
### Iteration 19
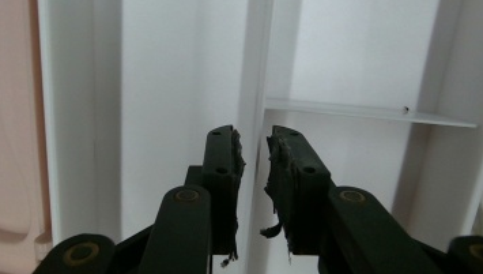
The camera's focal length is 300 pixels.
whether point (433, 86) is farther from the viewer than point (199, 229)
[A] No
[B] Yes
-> B
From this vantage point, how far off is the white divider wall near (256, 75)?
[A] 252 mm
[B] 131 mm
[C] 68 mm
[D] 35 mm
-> B
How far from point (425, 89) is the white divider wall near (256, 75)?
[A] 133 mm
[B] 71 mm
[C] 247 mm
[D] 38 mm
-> B

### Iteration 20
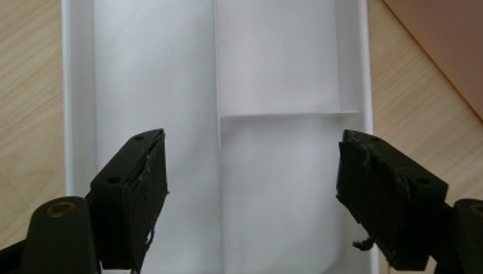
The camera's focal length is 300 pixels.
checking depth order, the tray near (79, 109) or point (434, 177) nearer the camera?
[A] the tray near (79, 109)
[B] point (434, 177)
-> B

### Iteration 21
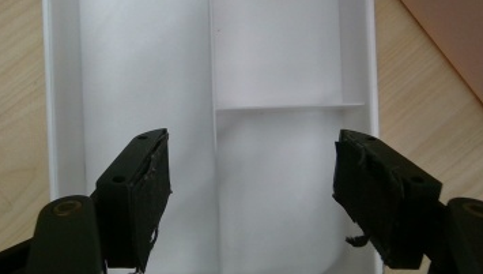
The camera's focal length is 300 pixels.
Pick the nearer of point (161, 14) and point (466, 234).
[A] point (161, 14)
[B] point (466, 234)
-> B

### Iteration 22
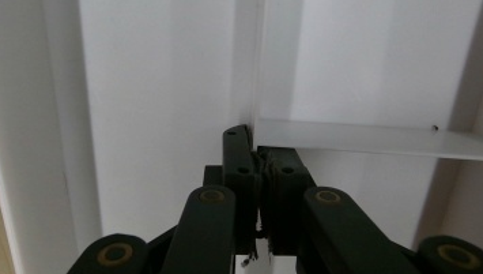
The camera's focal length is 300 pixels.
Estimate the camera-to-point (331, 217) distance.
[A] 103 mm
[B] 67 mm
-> B
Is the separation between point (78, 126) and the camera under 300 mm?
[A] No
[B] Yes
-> B
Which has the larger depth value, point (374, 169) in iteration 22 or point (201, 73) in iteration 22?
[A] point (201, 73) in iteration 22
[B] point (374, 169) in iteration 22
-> B

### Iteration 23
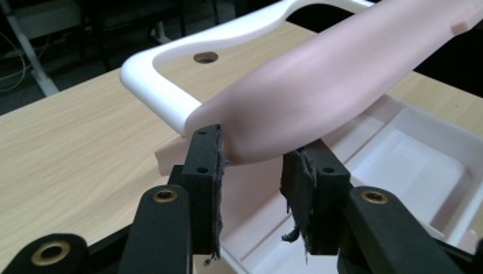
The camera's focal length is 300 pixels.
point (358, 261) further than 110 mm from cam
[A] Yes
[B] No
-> B
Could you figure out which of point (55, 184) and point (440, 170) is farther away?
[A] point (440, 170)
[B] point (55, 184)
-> B
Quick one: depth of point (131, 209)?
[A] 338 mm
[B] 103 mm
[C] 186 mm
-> A
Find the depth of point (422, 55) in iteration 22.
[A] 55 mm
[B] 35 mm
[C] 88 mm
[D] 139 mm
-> D
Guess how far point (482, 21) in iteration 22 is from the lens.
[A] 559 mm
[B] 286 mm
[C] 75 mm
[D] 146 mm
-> D
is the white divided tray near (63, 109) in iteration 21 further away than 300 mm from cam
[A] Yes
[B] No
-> B
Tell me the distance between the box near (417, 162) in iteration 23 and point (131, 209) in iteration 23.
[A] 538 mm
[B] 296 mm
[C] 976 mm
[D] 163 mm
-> B
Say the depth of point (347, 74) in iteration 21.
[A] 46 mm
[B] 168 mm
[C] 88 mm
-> B
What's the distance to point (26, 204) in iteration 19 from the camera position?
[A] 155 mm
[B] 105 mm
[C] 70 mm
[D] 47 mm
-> A
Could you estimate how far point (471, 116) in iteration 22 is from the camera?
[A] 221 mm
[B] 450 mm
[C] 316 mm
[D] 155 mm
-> D
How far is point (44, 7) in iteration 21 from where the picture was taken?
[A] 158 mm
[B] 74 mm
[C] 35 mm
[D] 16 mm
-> A
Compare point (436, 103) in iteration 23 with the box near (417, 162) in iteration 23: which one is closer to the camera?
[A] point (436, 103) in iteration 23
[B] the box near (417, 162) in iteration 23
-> B
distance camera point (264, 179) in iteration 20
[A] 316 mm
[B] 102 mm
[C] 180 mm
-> C
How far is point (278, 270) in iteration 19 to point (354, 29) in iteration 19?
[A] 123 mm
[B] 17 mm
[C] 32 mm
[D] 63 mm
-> A
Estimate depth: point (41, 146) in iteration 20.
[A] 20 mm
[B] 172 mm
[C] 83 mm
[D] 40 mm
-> B
